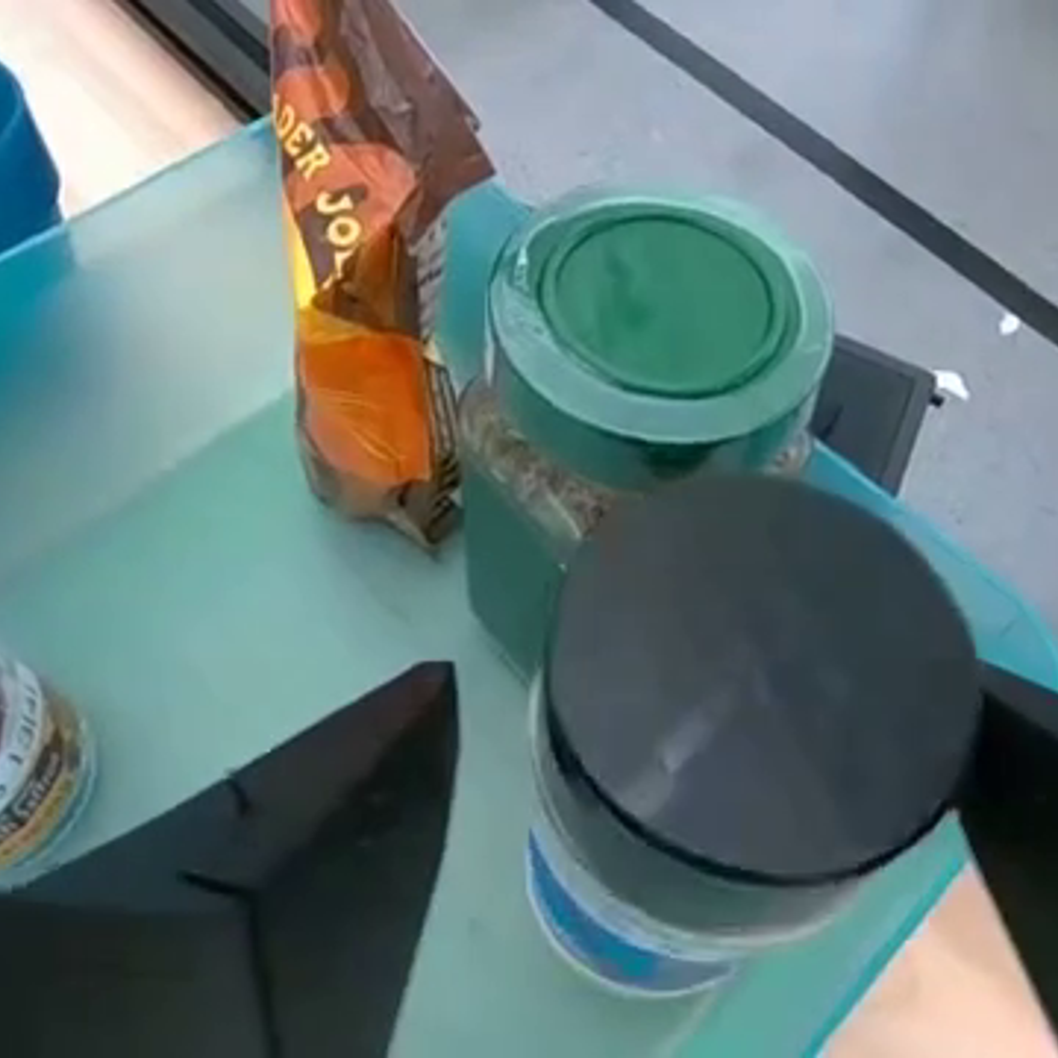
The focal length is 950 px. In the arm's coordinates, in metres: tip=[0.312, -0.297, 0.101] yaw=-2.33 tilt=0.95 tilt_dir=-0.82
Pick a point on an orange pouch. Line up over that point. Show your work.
Orange pouch: at (365, 280)
Going straight down, the gripper lands at: (697, 699)
Error right in the picture: about -0.047 m
Error up in the picture: about 0.061 m
Picture right, in the arm's axes = (cos(yaw), sin(yaw)) = (cos(-2.33), sin(-2.33)) = (-0.688, -0.725)
Picture up, in the arm's axes = (-sin(yaw), cos(yaw)) = (0.725, -0.688)
Move = error right * picture right + error up * picture up = -0.047 * (-0.688, -0.725) + 0.061 * (0.725, -0.688) = (0.077, -0.008) m
Goal = tip + move = (0.312, -0.297) + (0.077, -0.008) = (0.389, -0.305) m
Distance to move = sqrt(0.077^2 + (-0.008)^2) = 0.077 m
Lined up before moving (within 0.02 m)? 0.077 >= 0.02, so no
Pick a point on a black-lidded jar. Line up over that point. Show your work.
Black-lidded jar: at (753, 706)
Going straight down, the gripper lands at: (697, 699)
Error right in the picture: about 0.000 m
Error up in the picture: about -0.011 m
Picture right, in the arm's axes = (cos(yaw), sin(yaw)) = (cos(-2.33), sin(-2.33)) = (-0.688, -0.725)
Picture up, in the arm's axes = (-sin(yaw), cos(yaw)) = (0.725, -0.688)
Move = error right * picture right + error up * picture up = 0.000 * (-0.688, -0.725) + (-0.011) * (0.725, -0.688) = (-0.008, 0.008) m
Goal = tip + move = (0.312, -0.297) + (-0.008, 0.008) = (0.304, -0.289) m
Distance to move = sqrt((-0.008)^2 + 0.008^2) = 0.011 m
Lined up before moving (within 0.02 m)? 0.011 < 0.02, so yes
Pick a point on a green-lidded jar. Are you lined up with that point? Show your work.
Green-lidded jar: at (653, 333)
Going straight down, the gripper lands at: (697, 699)
Error right in the picture: about -0.007 m
Error up in the picture: about 0.040 m
Picture right, in the arm's axes = (cos(yaw), sin(yaw)) = (cos(-2.33), sin(-2.33)) = (-0.688, -0.725)
Picture up, in the arm's axes = (-sin(yaw), cos(yaw)) = (0.725, -0.688)
Move = error right * picture right + error up * picture up = -0.007 * (-0.688, -0.725) + 0.040 * (0.725, -0.688) = (0.034, -0.022) m
Goal = tip + move = (0.312, -0.297) + (0.034, -0.022) = (0.346, -0.319) m
Distance to move = sqrt(0.034^2 + (-0.022)^2) = 0.040 m
Lined up (within 0.02 m)? 0.040 >= 0.02, so no
